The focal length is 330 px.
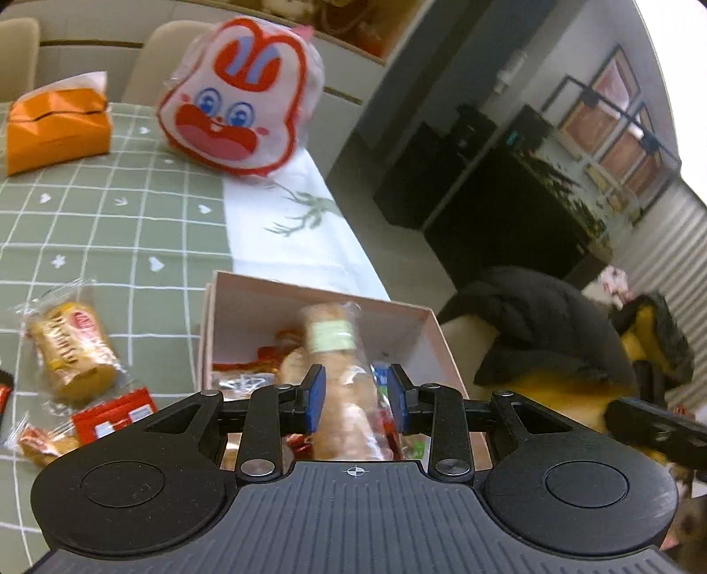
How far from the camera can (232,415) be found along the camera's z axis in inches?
3.35

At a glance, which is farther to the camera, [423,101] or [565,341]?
[423,101]

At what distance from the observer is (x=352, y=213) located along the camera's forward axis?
6.890 ft

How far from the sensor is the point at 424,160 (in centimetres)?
201.0

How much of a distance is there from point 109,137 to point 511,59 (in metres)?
2.323

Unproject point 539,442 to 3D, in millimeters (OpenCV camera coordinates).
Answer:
(44, 35, 63)

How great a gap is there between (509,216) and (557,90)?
102.5cm

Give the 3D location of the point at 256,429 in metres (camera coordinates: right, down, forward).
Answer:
(-0.024, 0.034, 0.073)

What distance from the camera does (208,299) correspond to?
0.653ft

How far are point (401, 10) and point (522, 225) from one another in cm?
132.6

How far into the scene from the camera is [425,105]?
252.7 centimetres

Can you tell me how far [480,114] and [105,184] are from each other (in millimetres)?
2151

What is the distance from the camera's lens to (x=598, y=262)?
1458mm

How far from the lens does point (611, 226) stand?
147.6cm

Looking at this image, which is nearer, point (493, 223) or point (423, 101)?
point (493, 223)

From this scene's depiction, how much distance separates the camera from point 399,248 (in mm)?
2108

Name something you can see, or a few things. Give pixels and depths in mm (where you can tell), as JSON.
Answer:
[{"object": "clear-wrapped pastry roll", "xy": [343, 380]}, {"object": "rabbit-face bag", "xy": [241, 95], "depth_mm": 331}, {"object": "orange tissue pack", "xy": [55, 128]}, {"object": "small wrapped biscuit", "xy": [38, 442]}, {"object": "wrapped yellow cake roll", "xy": [73, 349], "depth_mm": 150}, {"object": "pink box", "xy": [427, 340], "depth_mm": 300}]

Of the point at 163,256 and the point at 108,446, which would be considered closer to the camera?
the point at 108,446
